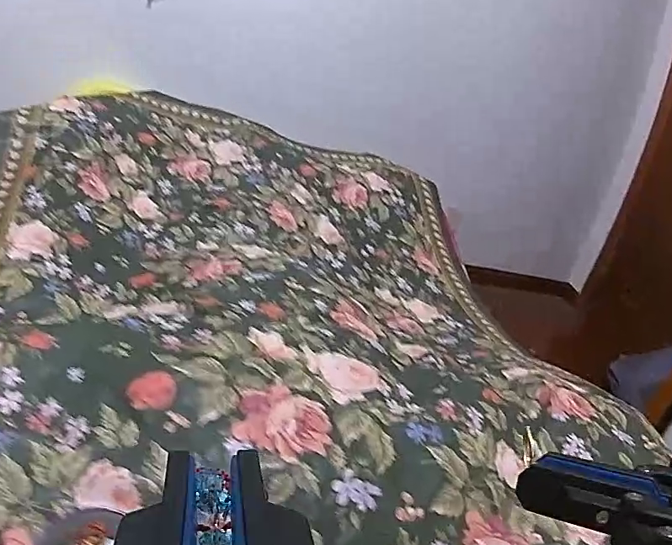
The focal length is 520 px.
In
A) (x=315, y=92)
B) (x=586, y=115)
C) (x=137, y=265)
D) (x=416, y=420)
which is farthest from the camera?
(x=586, y=115)

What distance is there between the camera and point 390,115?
5.415 ft

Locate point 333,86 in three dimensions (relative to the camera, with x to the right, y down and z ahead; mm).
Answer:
(14, -576, 1539)

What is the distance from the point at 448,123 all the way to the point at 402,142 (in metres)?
0.19

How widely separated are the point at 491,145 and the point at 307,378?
67.21 inches

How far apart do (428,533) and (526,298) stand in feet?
7.00

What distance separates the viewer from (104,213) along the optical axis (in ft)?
1.85

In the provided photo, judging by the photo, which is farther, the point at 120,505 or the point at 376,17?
the point at 376,17

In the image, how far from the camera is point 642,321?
6.088 ft

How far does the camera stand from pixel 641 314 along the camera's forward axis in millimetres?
1874

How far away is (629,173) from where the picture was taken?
2.01 metres

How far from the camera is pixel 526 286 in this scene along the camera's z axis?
2.30 meters

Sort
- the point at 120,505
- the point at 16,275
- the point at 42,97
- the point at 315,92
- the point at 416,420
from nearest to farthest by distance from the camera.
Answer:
the point at 120,505, the point at 416,420, the point at 16,275, the point at 42,97, the point at 315,92

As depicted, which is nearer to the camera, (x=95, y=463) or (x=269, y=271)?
(x=95, y=463)

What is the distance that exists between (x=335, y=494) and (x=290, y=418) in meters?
0.05

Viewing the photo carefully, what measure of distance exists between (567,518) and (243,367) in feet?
0.71

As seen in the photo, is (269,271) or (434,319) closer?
(269,271)

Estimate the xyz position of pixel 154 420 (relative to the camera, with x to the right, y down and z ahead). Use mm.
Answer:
(-98, 81, 262)

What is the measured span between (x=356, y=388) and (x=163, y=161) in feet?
1.62

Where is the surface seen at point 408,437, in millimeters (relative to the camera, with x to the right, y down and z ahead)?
(48, 101, 312)

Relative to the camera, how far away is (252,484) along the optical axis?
0.10 metres

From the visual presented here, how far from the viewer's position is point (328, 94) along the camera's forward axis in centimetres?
154.8

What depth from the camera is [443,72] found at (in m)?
1.62
